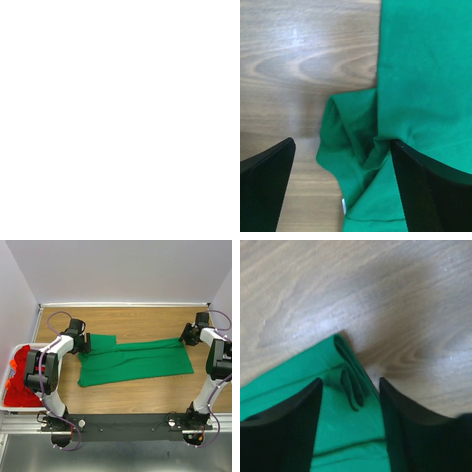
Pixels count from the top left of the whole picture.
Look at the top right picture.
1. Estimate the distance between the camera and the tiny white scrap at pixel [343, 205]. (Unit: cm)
20.4 centimeters
